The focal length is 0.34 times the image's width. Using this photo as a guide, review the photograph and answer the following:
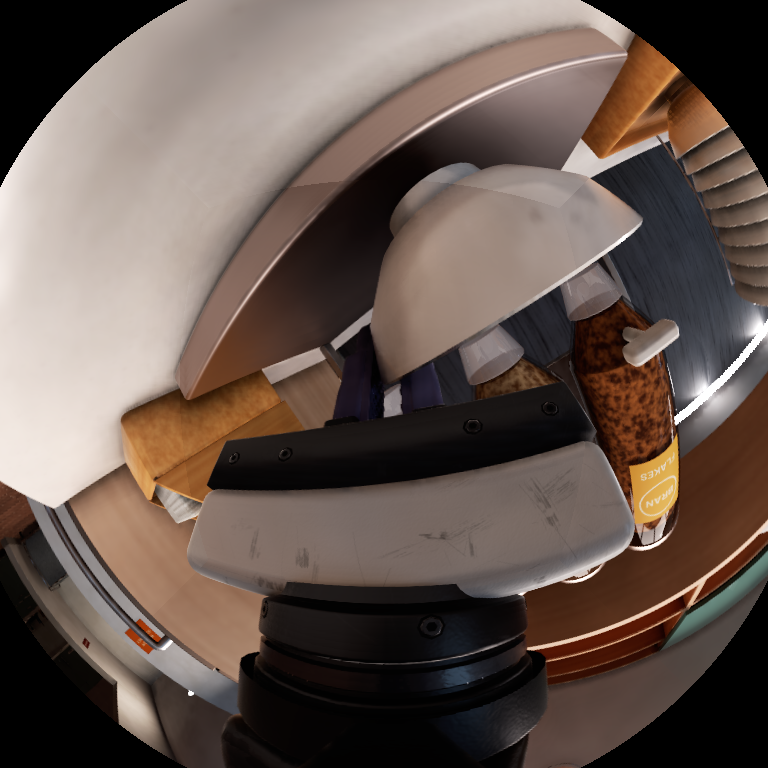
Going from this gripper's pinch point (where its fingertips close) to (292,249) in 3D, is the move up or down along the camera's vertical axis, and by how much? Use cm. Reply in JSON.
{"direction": "up", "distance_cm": 3.9}

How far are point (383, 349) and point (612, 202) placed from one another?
0.096 meters

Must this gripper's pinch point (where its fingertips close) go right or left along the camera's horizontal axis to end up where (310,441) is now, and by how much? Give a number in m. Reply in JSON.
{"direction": "left", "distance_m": 0.024}

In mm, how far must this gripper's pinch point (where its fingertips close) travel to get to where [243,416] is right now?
210

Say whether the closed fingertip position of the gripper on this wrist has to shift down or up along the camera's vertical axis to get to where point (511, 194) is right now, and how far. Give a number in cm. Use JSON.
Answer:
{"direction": "up", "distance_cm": 2.3}

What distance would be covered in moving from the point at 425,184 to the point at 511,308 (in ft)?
0.251

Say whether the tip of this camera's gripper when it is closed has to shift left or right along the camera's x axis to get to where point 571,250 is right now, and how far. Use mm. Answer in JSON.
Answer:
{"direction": "right", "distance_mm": 39}

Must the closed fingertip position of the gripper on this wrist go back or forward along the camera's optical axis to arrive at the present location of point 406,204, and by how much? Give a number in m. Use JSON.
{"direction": "back", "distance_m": 0.055}

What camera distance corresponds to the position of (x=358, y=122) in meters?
0.075

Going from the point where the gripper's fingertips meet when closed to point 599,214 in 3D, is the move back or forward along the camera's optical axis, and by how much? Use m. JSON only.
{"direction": "back", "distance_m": 0.109}

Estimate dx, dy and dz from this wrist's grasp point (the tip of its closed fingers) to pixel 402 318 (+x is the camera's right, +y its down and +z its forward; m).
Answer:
(0.002, 0.008, -0.072)

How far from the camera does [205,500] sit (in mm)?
59

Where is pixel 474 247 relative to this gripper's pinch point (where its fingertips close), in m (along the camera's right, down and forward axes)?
(0.019, -0.006, -0.094)

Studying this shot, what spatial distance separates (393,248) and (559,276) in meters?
0.063

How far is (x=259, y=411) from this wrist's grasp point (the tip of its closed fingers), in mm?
214

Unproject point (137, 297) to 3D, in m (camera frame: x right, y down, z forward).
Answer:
(-0.127, -0.045, 0.086)

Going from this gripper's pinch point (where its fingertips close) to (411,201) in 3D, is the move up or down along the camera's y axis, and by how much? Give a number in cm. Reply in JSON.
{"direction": "up", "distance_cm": 5.0}

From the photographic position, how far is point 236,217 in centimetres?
9.6

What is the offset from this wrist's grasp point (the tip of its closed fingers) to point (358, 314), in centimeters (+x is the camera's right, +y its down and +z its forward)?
(-3.9, -6.8, 20.0)

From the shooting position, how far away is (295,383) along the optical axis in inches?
24.90
